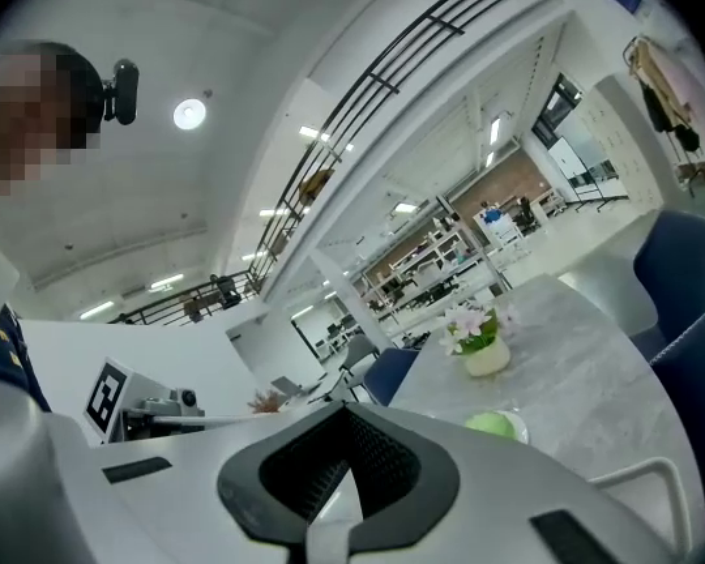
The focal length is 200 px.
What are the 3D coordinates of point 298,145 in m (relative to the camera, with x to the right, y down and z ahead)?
(-1.482, -3.906, 5.038)

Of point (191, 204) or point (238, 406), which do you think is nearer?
point (238, 406)

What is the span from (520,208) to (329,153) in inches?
235.78

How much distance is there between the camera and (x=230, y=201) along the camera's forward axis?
4695 millimetres

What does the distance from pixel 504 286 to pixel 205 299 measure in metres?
6.318

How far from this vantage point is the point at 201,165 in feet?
12.288

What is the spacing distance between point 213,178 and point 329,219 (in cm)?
379.5

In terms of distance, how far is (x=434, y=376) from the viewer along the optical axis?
0.615 metres

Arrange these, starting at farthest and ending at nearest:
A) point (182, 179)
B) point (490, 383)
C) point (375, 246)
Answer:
point (182, 179)
point (375, 246)
point (490, 383)

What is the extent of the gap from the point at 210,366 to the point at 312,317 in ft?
18.006

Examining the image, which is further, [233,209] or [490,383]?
[233,209]

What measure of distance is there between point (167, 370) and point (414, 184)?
18.125 ft

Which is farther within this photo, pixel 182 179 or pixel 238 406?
pixel 182 179

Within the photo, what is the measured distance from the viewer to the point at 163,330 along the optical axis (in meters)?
1.945

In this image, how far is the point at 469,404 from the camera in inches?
15.28

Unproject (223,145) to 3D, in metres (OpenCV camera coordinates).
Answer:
(-2.927, -3.287, 3.733)

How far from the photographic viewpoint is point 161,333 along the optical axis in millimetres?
1900

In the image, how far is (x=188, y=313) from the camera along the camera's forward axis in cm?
413.7

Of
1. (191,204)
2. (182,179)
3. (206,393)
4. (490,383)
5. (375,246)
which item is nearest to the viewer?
(490,383)

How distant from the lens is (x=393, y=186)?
3.804 meters

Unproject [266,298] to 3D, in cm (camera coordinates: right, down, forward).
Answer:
(-235.6, 41.7, 516.7)

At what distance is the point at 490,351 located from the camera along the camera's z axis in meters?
0.424

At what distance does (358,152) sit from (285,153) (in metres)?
3.711
